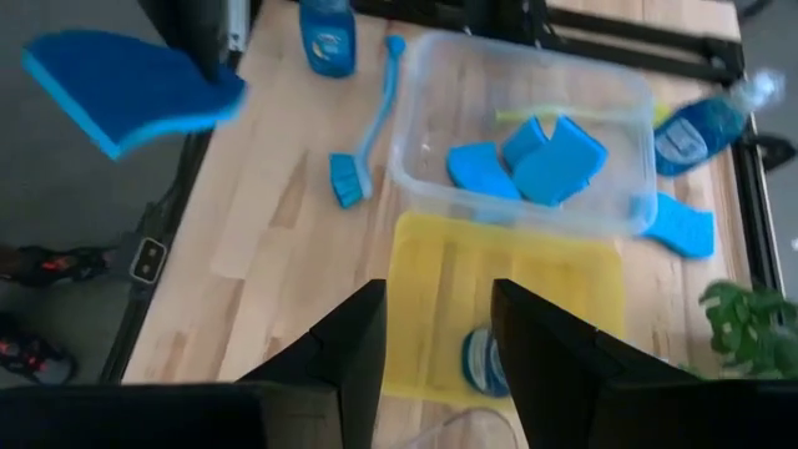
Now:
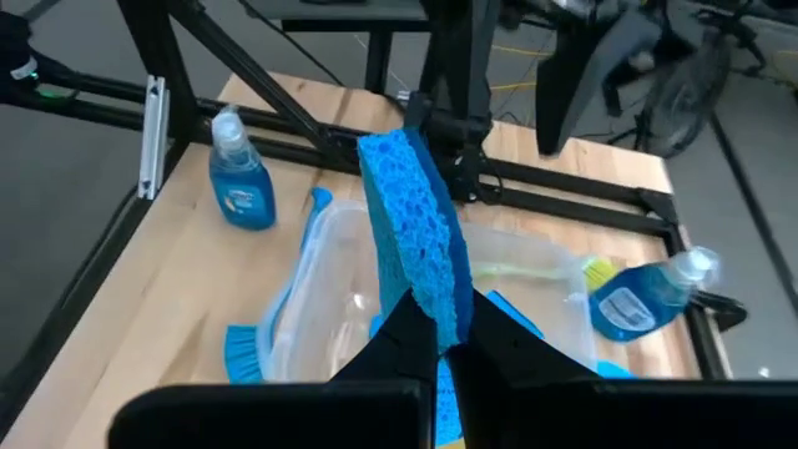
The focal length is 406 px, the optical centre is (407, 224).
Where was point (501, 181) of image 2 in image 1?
[565, 29]
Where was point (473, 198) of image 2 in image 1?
[537, 45]
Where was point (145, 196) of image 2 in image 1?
[236, 48]
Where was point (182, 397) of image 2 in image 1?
on the gripper
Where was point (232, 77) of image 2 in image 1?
out of view
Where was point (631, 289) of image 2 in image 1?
[689, 120]
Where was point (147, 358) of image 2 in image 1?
[267, 181]
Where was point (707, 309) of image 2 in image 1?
[757, 150]
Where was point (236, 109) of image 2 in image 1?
out of view
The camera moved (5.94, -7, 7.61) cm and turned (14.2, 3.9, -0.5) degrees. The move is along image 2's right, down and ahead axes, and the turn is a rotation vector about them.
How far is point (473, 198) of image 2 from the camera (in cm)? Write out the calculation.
Match in image 1: (537, 45)
Lens distortion: small
Without the rotation = (537, 45) rotated by (-14.2, -3.9, 0.5) degrees = (500, 158)
Disparity in y = 158 - 198 = -40 px
Pixels from centre = 158 - 224 = -66 px
Depth = (focal length * move down - pixels from centre * move ahead) / disparity = (406 * (-7) - (-66) * 7.61) / (-40) = (-2842 - (-502.26)) / (-40) = -2339.74 / (-40) = 58.5 cm
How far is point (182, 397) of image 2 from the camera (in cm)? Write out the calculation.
Match in image 1: it moves with the camera, so can't triangulate
Estimated depth: about 3.5 cm
